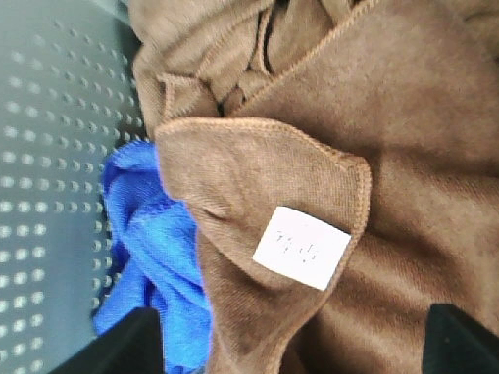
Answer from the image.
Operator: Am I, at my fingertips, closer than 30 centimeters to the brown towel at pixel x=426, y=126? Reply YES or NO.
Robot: YES
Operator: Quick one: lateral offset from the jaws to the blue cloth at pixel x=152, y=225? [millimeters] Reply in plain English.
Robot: Seen from the wrist camera, the blue cloth at pixel x=152, y=225 is offset from the fingertips by 64 millimeters to the left.
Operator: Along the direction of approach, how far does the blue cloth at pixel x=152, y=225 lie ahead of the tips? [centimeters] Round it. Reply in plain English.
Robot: The forward distance from the fingertips along the gripper's pointing direction to the blue cloth at pixel x=152, y=225 is 11 centimeters.
